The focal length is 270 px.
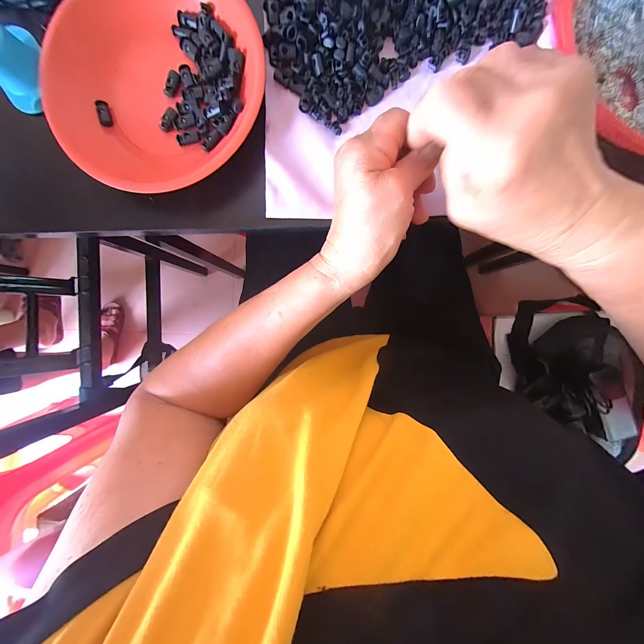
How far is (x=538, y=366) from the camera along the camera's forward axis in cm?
46.7

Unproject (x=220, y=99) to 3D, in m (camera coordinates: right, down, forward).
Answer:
(-0.089, -0.196, 0.238)

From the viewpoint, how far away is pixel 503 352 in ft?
1.678

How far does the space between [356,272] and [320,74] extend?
0.608 feet

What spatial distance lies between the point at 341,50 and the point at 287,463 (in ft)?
1.056

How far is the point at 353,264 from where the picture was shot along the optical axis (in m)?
0.197

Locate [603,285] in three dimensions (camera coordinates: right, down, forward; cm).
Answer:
(18.0, -2.3, 17.3)

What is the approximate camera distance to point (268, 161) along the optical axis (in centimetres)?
24.7

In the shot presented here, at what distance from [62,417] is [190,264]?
0.508m

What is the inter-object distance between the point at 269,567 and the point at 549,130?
23.5 cm

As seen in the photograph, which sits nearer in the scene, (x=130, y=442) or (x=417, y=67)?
(x=130, y=442)

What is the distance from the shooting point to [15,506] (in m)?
0.635

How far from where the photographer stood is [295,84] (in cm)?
24.1

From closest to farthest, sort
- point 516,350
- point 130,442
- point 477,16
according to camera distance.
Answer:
1. point 130,442
2. point 477,16
3. point 516,350

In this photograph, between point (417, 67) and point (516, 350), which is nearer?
point (417, 67)

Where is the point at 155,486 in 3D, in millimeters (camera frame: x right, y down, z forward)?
(-111, 109, 180)

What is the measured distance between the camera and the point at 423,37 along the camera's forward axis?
232 mm

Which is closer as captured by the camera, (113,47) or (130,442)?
(130,442)

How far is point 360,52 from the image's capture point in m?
0.230

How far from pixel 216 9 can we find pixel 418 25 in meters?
0.175

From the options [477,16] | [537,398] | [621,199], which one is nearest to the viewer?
[621,199]

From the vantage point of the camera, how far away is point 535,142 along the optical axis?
0.412 ft

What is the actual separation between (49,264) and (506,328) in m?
1.587
